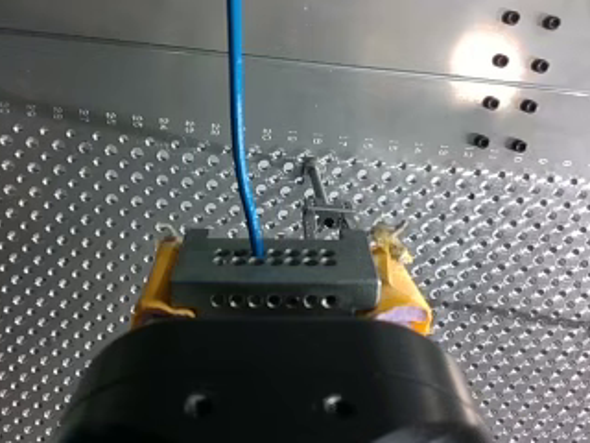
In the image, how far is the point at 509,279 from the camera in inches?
19.39

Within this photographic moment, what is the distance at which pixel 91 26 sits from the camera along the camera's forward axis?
0.395 m

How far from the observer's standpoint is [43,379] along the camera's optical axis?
506 mm

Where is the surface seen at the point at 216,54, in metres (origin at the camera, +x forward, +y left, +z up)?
(0.408, 0.058, 0.123)

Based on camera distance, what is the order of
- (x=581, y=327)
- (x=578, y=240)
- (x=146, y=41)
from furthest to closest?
1. (x=581, y=327)
2. (x=578, y=240)
3. (x=146, y=41)

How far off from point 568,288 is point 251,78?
1.084ft

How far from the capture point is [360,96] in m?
0.425

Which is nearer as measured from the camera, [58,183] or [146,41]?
[146,41]

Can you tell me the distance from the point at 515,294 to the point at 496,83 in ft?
0.613

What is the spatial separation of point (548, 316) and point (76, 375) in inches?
17.07

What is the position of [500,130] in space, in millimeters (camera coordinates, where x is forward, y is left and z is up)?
(441, -160, 71)

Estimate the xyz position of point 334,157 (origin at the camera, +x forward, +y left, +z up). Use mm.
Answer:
(442, -31, 51)

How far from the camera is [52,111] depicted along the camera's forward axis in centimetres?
41.6

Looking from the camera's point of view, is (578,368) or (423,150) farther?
(578,368)

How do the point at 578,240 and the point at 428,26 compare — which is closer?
the point at 428,26

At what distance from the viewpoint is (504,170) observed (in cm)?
45.4

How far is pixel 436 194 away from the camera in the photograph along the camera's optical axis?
18.03 inches

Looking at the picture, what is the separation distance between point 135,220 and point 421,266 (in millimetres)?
246

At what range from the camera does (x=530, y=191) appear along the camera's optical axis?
1.514 feet

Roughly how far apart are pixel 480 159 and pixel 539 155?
4.7 centimetres

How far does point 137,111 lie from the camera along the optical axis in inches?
16.50

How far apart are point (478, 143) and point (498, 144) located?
16 mm

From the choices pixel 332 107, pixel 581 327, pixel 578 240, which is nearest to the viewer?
pixel 332 107
